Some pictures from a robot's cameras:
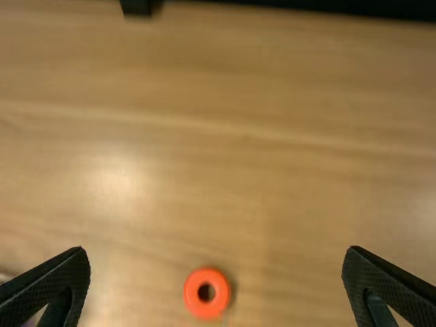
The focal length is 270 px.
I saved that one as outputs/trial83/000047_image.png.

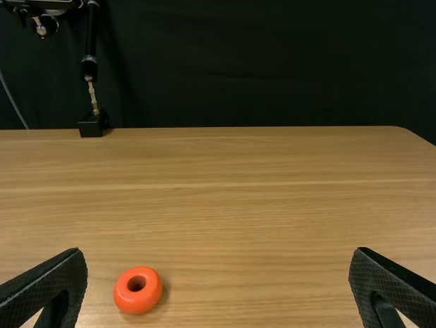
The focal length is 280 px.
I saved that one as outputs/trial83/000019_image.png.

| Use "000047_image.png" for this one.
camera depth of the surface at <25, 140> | 34.0 centimeters |
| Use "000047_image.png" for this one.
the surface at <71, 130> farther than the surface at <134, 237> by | 6.3 centimeters |
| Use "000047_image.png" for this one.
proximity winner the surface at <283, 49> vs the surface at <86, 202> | the surface at <86, 202> |
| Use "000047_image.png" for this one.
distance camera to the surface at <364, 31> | 42.0 centimeters |
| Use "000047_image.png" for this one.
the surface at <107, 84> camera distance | 37.9 centimeters |
